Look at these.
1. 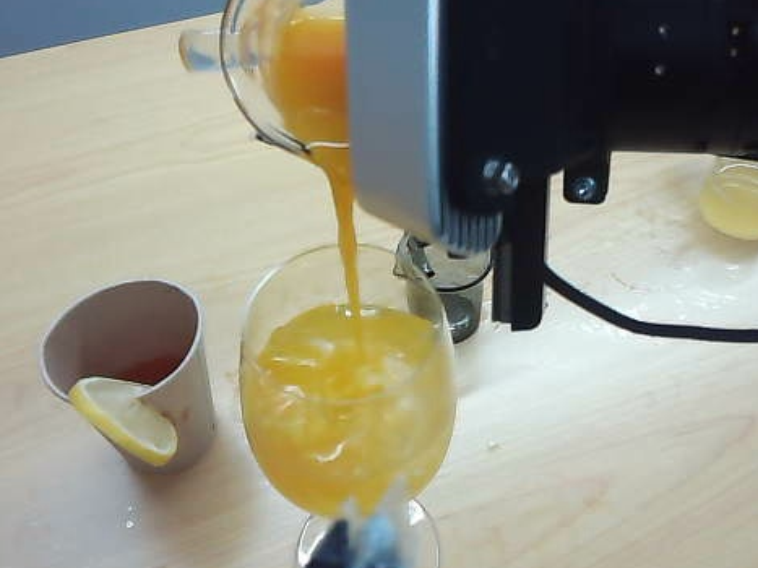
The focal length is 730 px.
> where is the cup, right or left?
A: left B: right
A: left
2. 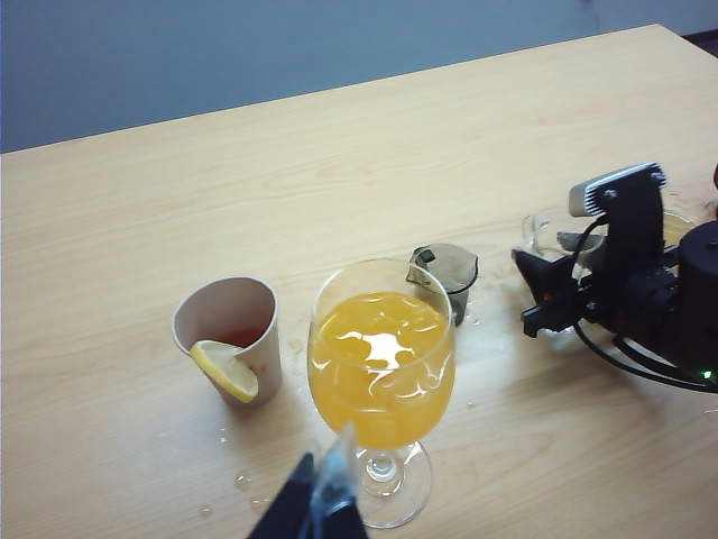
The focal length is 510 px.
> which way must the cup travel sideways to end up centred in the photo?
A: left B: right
B: right
